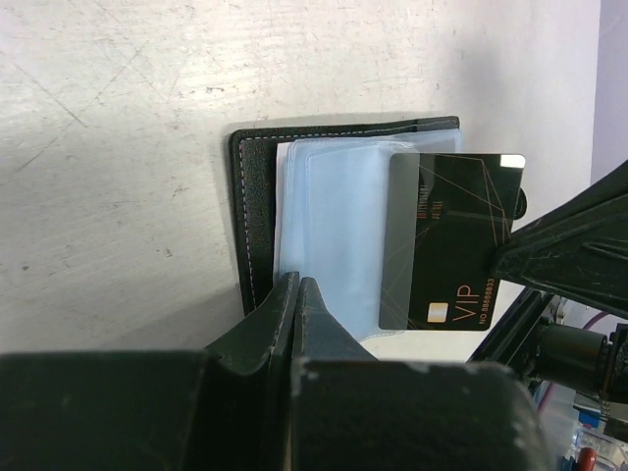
How far off is the dark credit card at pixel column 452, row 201 from whoever took this picture? A rough figure will do. Write numbers in words. one hundred sixty-two millimetres
What is the lateral distance, with direction, from the gripper tips to the card holder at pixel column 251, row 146? A rough figure will do. Write numbers in words. sixteen millimetres to the left
Left or right: which way must the jaws travel to line up with the dark credit card? right
